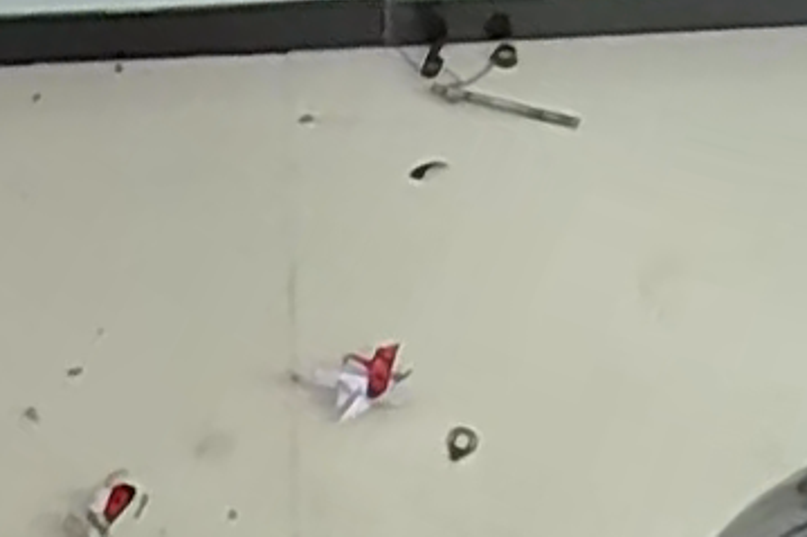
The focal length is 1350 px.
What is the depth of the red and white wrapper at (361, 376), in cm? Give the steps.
Edge pixels: (320, 387), (399, 342)
True size ≈ 5.7 cm
Size in pixels = √((399 - 320)² + (387 - 342)²) = 91 px
Distance = focal length × true size / size in pixels = 1350 × 5.7 / 91 = 84.6 cm
